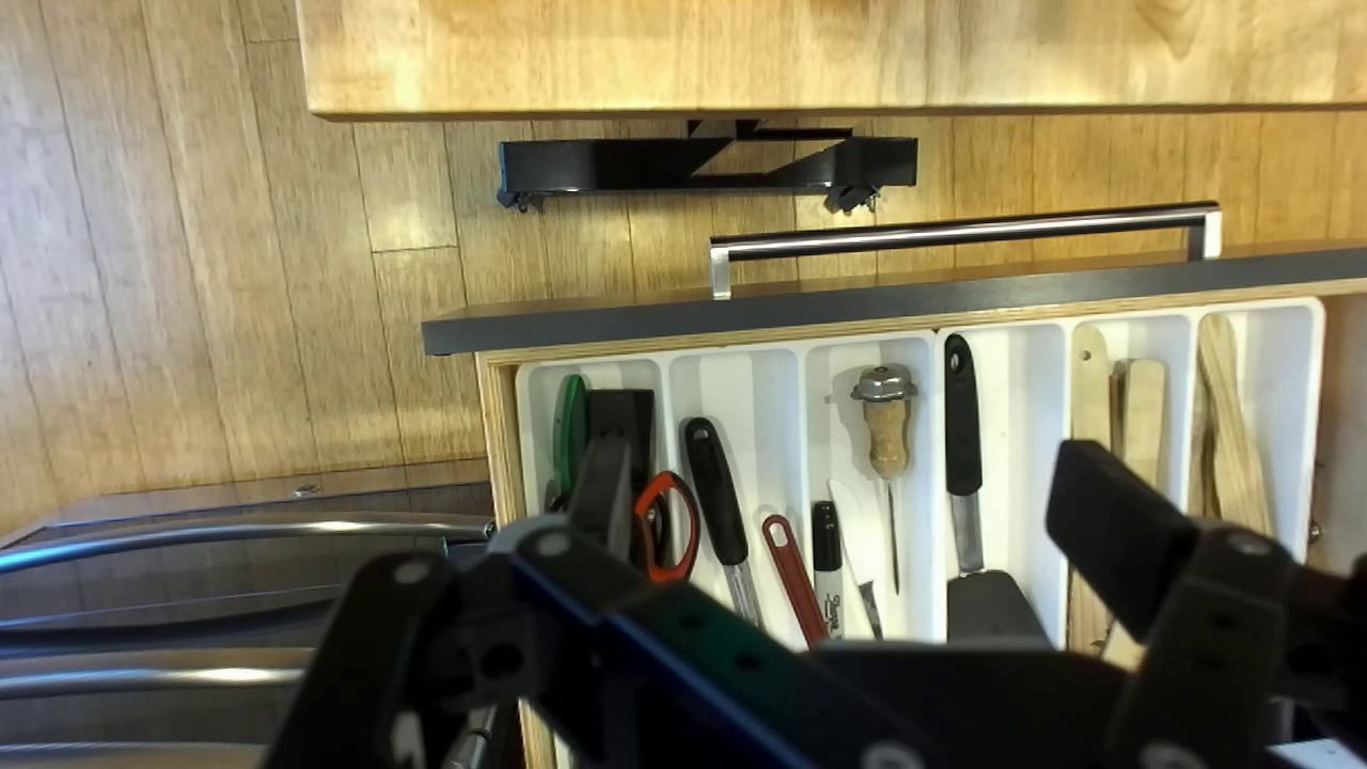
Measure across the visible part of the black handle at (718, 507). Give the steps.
Actual size ≈ 11.2 cm
Endpoints: (696, 417), (733, 564)
Size in the image = √((733 - 696)² + (564 - 417)²) = 152 px
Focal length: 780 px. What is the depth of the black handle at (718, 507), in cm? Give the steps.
Distance = focal length × actual size / size in the image = 780 × 11.2 / 152 = 57.5 cm
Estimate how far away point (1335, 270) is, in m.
0.49
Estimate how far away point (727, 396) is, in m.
0.57
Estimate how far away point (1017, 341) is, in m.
0.58
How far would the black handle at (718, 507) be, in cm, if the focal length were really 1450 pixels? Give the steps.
Distance = focal length × actual size / size in the image = 1450 × 11.2 / 152 = 106.8 cm
